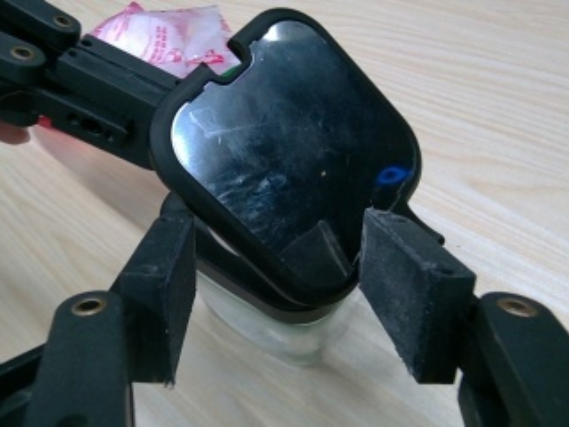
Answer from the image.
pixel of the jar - (288,335)
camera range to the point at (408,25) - 0.340 m
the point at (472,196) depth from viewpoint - 0.239 m
